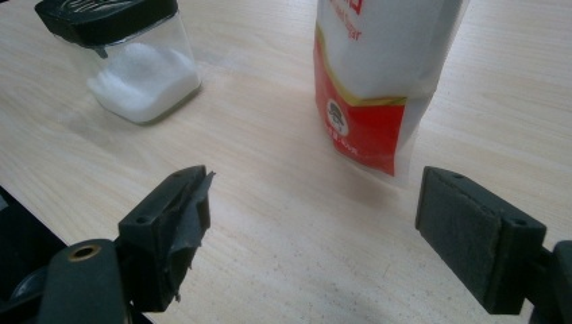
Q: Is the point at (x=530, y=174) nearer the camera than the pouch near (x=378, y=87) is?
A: no
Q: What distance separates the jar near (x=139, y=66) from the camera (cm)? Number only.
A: 21.1
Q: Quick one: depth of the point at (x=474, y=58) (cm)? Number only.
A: 27.1
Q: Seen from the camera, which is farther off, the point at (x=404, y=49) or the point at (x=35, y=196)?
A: point at (x=35, y=196)
